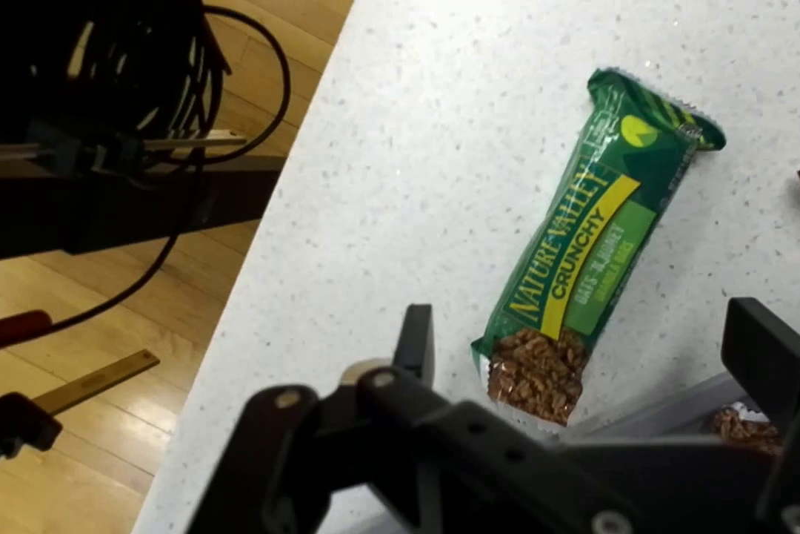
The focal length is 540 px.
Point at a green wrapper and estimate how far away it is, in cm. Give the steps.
Pixel: (645, 134)
Edges: (500, 401), (664, 98)
Span in the image = sqrt((664 - 500)**2 + (401 - 98)**2) = 345 px
True span ~ 13.2 cm
Distance = focal length * true span / span in the image = 540 * 13.2 / 345 = 20.7 cm
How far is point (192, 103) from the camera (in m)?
0.434
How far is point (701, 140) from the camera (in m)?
0.204
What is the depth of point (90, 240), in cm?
48.0
